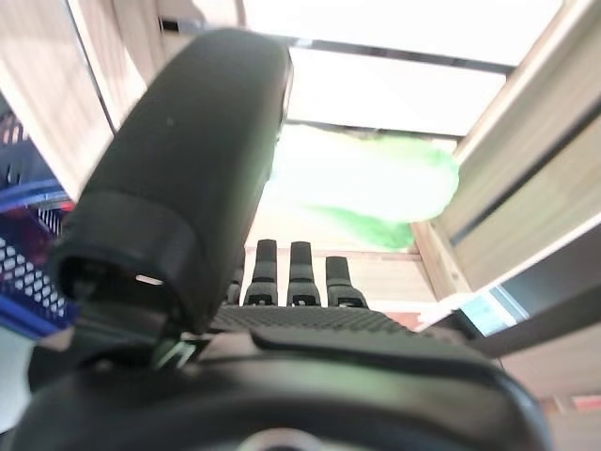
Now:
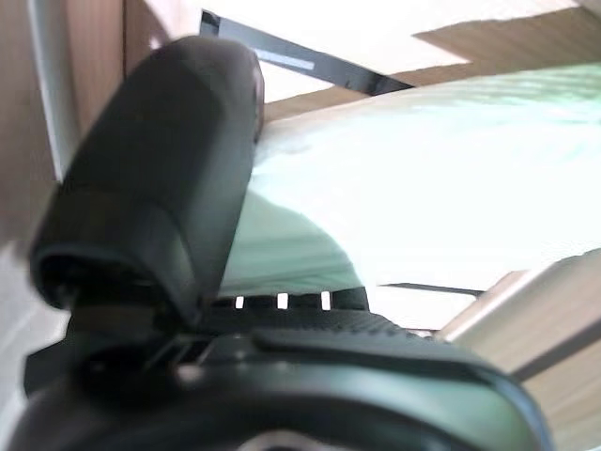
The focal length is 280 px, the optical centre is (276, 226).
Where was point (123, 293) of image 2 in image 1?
on the gripper
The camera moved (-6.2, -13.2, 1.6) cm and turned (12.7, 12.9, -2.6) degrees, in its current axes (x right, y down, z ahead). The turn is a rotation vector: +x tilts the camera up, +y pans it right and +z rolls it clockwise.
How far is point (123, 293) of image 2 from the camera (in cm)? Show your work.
Same point in image 1: it moves with the camera, so can't triangulate
Depth by eye ~ 5.4 cm
